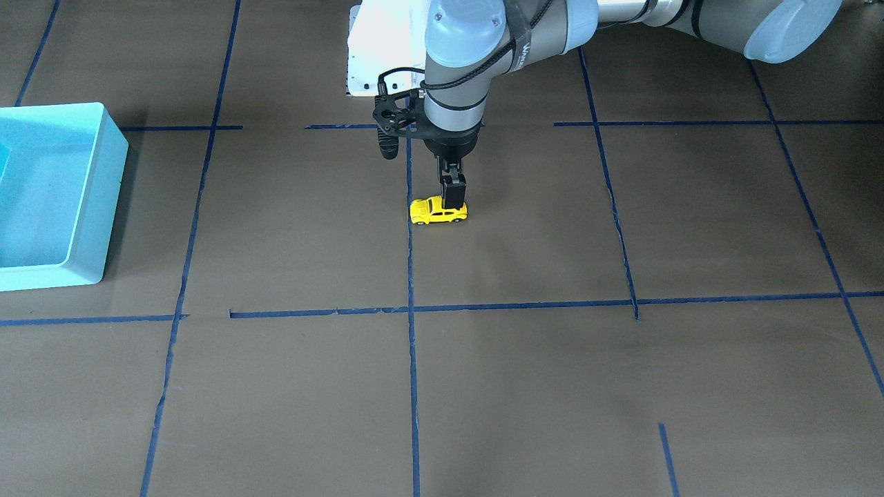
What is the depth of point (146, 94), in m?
1.004
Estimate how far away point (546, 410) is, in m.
0.775
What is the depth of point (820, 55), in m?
1.133
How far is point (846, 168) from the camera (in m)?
1.012
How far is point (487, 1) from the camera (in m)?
0.458
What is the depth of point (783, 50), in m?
0.650
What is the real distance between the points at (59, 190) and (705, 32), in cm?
114.8
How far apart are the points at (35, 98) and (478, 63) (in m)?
1.006
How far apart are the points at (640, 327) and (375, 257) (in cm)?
49.0
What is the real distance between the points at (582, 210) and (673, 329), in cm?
27.0
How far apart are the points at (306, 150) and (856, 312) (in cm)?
108.3
